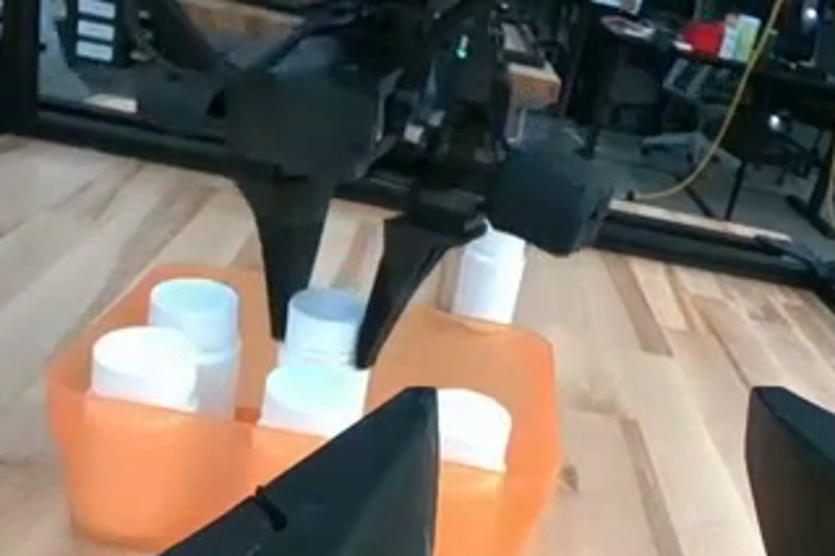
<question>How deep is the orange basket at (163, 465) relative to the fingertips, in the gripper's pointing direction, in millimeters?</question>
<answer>158 mm</answer>
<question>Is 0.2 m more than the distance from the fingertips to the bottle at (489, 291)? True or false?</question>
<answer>false</answer>
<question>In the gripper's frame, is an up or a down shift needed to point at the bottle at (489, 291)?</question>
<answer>down</answer>
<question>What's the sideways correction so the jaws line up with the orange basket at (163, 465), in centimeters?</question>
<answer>left by 13.8 cm</answer>
